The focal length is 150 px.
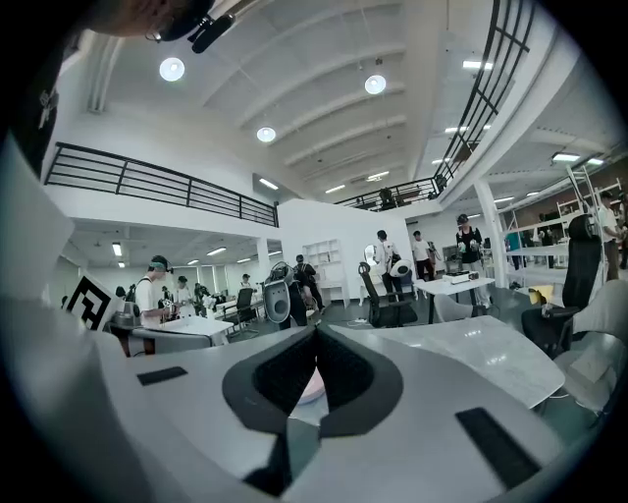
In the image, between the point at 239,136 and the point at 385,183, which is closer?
the point at 239,136

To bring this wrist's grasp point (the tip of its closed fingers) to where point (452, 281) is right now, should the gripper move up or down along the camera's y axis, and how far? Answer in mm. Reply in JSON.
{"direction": "down", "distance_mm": 242}

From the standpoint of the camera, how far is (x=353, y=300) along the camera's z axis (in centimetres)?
408.2

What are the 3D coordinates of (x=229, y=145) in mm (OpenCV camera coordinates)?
(-2807, -3403, 3688)

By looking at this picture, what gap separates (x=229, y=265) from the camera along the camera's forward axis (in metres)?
6.637

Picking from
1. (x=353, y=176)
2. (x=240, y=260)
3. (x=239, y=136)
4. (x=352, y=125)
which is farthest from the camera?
(x=353, y=176)

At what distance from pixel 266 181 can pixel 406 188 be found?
5.700 m

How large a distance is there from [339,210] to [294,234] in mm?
1598

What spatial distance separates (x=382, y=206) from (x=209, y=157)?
6090 mm

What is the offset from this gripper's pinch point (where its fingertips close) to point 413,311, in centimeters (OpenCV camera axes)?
(120.2, 68.0, 148.1)

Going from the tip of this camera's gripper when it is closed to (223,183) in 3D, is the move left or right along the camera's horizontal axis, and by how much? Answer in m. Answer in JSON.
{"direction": "left", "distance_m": 2.653}

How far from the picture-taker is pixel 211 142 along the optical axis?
3.143 m

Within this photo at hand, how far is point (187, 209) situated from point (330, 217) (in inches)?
142.26

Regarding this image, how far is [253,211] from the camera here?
14.222ft

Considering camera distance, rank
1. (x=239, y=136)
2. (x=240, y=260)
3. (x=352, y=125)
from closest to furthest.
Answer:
(x=239, y=136), (x=352, y=125), (x=240, y=260)

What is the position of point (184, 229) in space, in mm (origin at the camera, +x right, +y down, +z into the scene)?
(-2745, -489, 2447)

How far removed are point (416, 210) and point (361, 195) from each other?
2.203 meters

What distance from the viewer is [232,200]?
147.68 inches

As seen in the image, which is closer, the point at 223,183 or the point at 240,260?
the point at 223,183

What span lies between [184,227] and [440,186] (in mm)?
7746

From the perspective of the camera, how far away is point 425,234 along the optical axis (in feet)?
16.836

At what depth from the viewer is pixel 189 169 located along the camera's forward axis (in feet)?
8.729

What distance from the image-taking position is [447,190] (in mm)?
3465

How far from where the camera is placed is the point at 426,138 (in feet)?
12.362

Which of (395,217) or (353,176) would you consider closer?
(395,217)

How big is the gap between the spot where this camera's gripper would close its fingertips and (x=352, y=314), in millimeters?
3384

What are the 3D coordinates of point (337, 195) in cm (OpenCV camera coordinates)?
(115.2, -336.7, 838.1)
